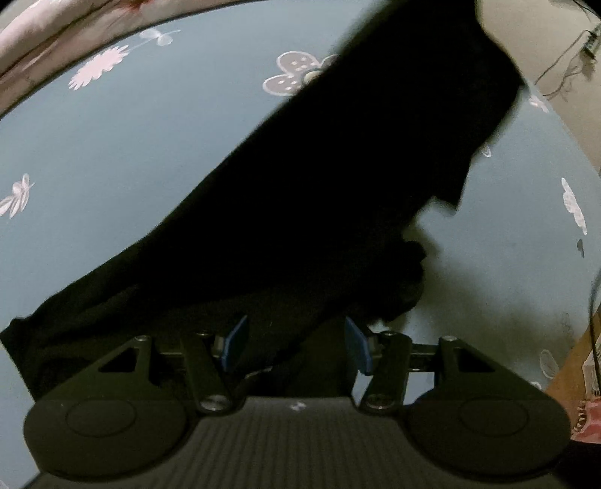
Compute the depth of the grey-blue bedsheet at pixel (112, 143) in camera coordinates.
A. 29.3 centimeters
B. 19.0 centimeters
A
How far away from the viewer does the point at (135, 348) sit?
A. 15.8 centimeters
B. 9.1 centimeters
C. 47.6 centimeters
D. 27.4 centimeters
B
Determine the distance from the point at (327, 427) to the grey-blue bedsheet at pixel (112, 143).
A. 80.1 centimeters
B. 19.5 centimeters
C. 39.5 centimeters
C
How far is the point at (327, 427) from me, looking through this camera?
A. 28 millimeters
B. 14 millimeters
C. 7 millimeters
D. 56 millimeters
D
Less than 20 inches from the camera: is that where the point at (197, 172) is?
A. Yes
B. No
A
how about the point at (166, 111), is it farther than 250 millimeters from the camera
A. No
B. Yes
B
